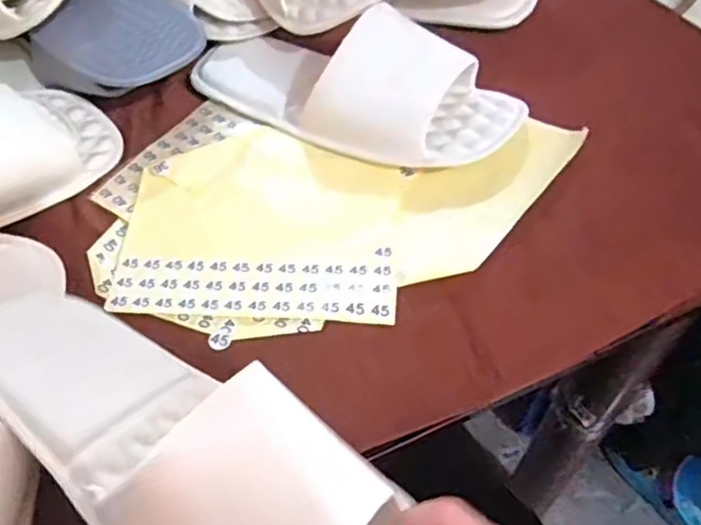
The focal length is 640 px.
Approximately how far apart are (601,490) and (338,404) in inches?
34.63

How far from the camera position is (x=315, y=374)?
1.112 feet

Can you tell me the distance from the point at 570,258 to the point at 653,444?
0.796 metres

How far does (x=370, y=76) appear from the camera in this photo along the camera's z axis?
419mm

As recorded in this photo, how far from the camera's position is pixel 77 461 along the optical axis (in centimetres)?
26.0

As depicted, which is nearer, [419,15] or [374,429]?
[374,429]

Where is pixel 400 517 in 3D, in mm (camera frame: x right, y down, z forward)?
(21, 104, 256)

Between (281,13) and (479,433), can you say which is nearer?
(281,13)

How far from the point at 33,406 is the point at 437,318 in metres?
0.212

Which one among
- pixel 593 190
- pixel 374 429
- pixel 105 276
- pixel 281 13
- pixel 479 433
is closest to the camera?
pixel 374 429

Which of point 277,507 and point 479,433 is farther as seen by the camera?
point 479,433

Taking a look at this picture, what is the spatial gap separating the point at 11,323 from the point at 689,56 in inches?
18.90

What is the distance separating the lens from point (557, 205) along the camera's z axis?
1.360 ft

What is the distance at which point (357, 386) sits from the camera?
340mm

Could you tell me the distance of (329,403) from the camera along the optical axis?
1.097 feet

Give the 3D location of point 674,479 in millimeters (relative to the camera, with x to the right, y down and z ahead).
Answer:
(507, 344, 1034)

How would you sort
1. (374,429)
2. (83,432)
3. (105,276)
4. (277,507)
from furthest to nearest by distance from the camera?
(105,276) > (374,429) > (83,432) > (277,507)

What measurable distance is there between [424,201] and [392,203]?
0.066 ft

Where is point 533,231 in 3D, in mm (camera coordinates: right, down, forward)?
(109, -17, 403)

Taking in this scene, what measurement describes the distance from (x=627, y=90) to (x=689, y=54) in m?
0.055

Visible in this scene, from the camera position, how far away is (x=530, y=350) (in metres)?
0.373

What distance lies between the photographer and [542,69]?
51.0 cm

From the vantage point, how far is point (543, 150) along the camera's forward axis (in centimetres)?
43.2
